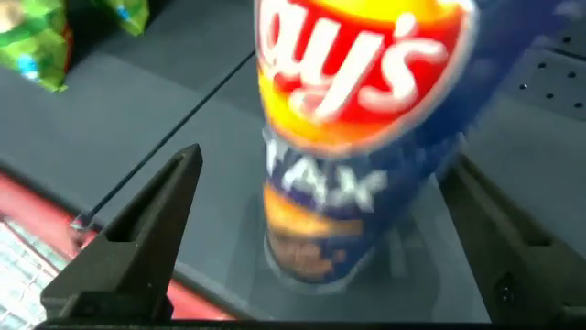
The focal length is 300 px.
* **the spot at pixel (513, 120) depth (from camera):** 28.0 centimeters
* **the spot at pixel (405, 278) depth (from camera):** 18.8 centimeters
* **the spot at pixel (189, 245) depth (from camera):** 18.7 centimeters
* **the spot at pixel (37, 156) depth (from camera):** 21.8 centimeters
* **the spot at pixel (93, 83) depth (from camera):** 26.8 centimeters
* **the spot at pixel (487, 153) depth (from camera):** 25.5 centimeters
